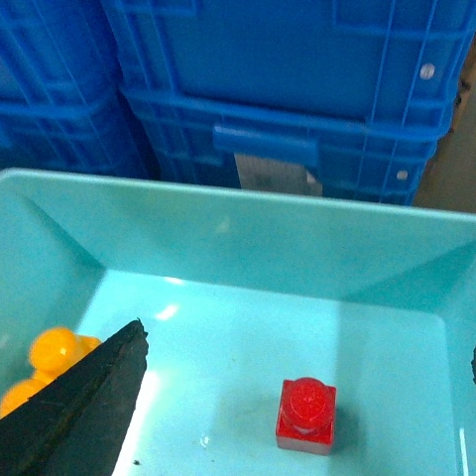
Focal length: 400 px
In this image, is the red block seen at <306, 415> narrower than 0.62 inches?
no
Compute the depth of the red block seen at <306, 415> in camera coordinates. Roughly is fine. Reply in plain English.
The red block seen at <306, 415> appears at a camera distance of 8 inches.
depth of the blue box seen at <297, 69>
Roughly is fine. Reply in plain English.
The picture puts the blue box seen at <297, 69> at a depth of 13 inches.
